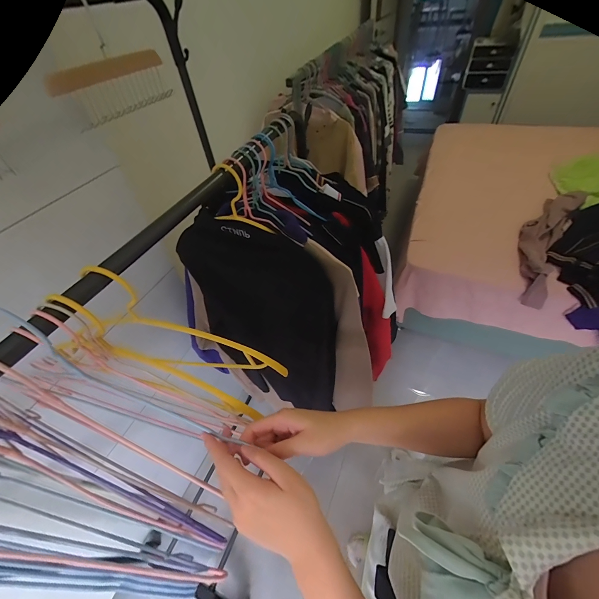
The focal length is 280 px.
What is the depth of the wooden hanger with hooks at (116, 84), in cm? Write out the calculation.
Opposite edges: (49, 95), (161, 59)
True size ≈ 23.0 cm
Size in the image = √((161 − 49)² + (95 − 59)²) = 118 px
Distance = focal length × true size / size in the image = 280 × 23.0 / 118 = 54.6 cm
